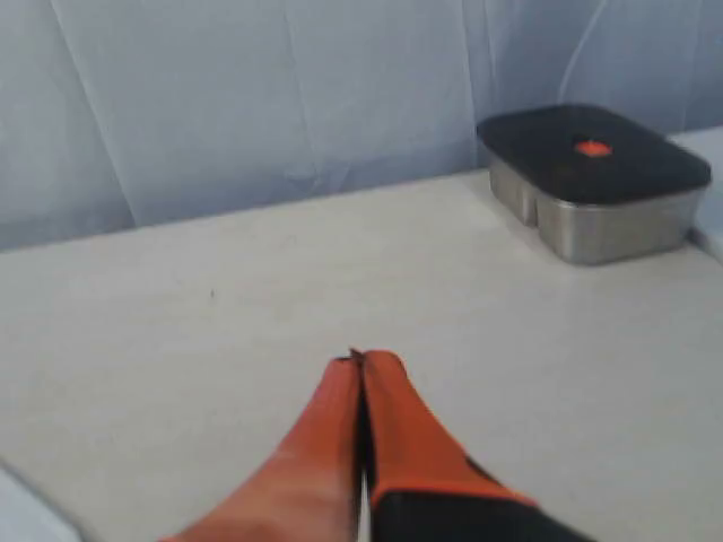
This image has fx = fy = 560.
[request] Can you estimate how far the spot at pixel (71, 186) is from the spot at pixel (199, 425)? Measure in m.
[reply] 0.446 m
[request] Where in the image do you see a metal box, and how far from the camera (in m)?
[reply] (593, 181), 0.492 m
